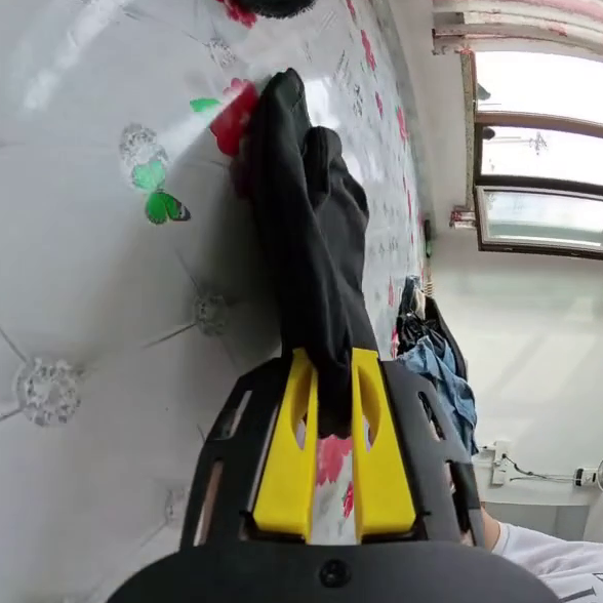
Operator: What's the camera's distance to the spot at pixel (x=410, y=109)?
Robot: Depth: 6.3 feet.
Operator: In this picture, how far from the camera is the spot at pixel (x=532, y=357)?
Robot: It's 7.2 feet away.
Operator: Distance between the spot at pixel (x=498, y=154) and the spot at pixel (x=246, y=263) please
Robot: About 10.6 feet.
